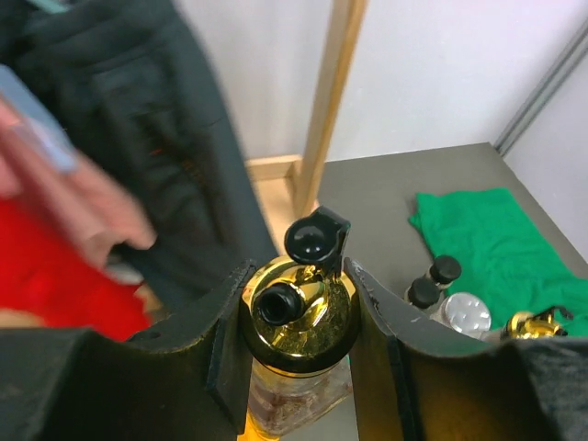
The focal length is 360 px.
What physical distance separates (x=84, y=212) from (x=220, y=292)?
22.8 centimetres

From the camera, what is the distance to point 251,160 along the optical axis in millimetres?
686

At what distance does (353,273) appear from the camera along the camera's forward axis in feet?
0.401

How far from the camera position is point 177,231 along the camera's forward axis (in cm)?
38.3

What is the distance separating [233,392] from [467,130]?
0.877 metres

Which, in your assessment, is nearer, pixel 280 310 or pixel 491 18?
pixel 280 310

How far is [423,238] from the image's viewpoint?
0.682 meters

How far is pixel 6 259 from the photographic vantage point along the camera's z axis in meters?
0.203

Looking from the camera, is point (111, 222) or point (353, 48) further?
point (353, 48)

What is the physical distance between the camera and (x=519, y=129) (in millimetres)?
822

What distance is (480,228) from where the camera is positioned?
0.690 m

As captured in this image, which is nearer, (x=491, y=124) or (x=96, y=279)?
(x=96, y=279)

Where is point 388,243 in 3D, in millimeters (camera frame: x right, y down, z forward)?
(166, 42, 667)

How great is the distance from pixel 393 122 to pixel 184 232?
1.731 ft

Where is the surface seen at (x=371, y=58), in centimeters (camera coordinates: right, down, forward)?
(12.3, -27.5, 60.3)

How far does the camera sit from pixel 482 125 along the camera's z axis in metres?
0.824

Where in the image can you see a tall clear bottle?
(299,317)

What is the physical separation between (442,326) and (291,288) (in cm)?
4.0
